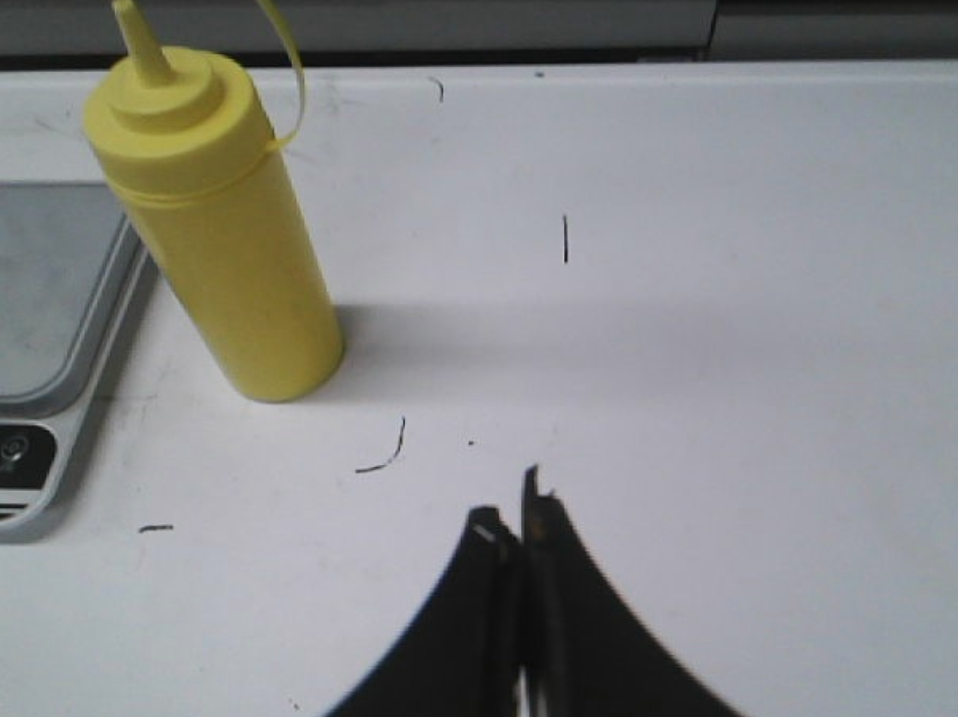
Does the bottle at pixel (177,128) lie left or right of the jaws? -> Left
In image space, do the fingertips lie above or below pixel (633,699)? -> Above
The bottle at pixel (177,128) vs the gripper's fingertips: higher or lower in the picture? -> Higher
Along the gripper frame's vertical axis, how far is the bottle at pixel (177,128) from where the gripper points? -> Up by 4.7 cm
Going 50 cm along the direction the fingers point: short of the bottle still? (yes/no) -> No
